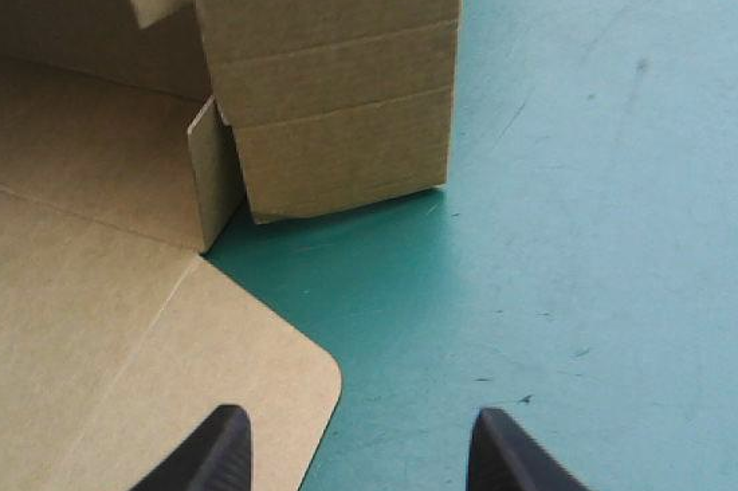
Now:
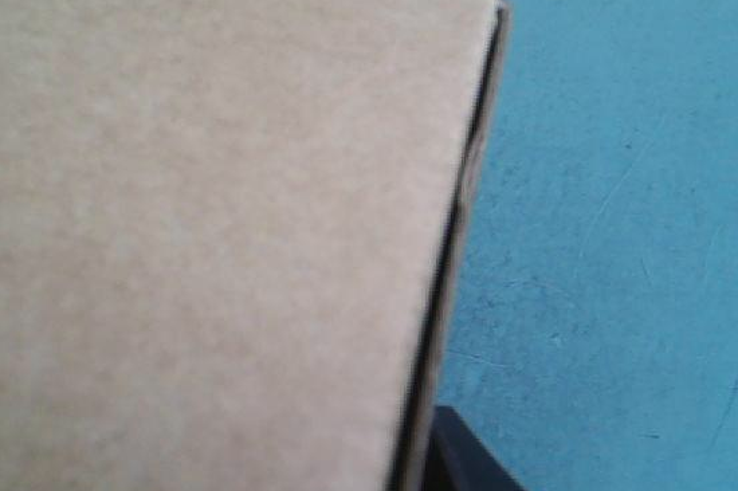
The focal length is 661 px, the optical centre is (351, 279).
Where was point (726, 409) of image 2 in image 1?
[512, 116]
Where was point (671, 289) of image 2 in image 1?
[484, 60]
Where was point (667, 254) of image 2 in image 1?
[484, 44]
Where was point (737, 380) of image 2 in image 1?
[522, 102]
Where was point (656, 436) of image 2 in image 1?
[462, 131]
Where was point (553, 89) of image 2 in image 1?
out of view
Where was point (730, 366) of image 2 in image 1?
[518, 96]
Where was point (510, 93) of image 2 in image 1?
out of view
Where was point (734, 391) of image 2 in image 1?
[519, 107]
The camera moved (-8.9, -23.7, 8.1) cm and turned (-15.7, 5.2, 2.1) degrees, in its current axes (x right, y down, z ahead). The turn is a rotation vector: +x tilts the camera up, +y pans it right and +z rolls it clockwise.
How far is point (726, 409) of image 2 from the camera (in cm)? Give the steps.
In image 1: (512, 116)
Lens distortion: small
With the camera's turn undone = (512, 116) rotated by (15.7, -5.2, -2.1) degrees = (454, -96)
Shift in y = -96 - 409 = -505 px
Pixels from centre = -96 - 279 = -375 px
Depth = (focal length * move down - pixels from centre * move ahead) / shift = (661 * (-23.7) - (-375) * 8.1) / (-505) = (-15665.7 - (-3037.5)) / (-505) = -12628.2 / (-505) = 25.0 cm
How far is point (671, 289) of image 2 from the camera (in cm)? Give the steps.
In image 1: (484, 60)
Lens distortion: small
With the camera's turn undone = (484, 60) rotated by (15.7, -5.2, -2.1) degrees = (424, -167)
Shift in y = -167 - 289 = -456 px
Pixels from centre = -167 - 279 = -446 px
Depth = (focal length * move down - pixels from centre * move ahead) / shift = (661 * (-23.7) - (-446) * 8.1) / (-456) = (-15665.7 - (-3612.6)) / (-456) = -12053.1 / (-456) = 26.4 cm
